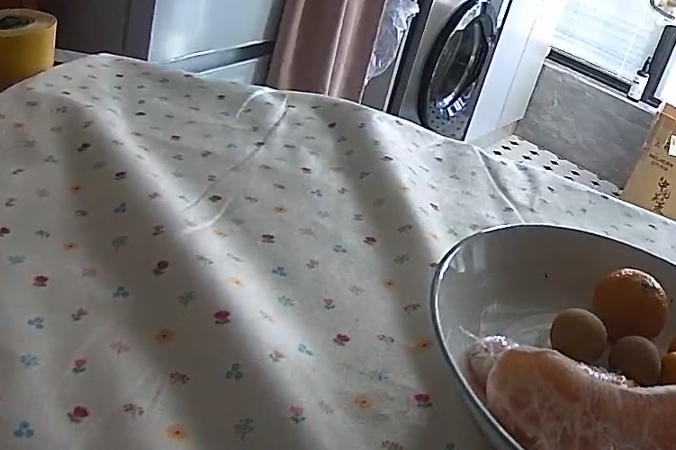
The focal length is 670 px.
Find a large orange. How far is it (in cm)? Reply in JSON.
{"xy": [630, 300], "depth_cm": 32.0}
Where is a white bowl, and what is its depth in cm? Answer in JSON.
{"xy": [505, 280], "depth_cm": 31.8}
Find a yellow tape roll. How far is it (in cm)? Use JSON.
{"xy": [0, 48], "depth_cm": 35.5}
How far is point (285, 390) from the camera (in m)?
0.235
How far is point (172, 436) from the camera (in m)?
0.214
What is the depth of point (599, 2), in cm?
253.9
